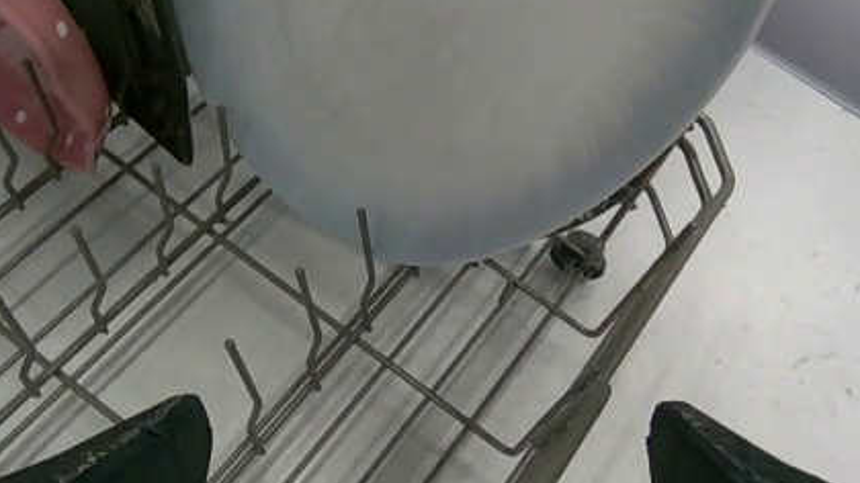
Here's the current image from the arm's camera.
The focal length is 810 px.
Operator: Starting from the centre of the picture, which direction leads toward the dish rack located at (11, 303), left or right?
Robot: Left
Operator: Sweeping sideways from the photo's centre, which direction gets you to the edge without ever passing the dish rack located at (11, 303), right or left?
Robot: Right
